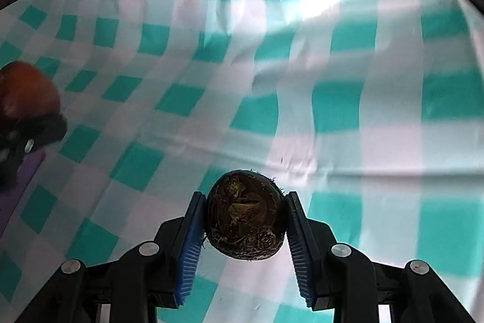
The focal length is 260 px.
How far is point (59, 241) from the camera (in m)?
0.234
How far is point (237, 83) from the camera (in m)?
0.368
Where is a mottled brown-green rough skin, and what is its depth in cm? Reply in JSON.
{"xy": [244, 222], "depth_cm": 10.0}
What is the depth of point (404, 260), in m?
0.165
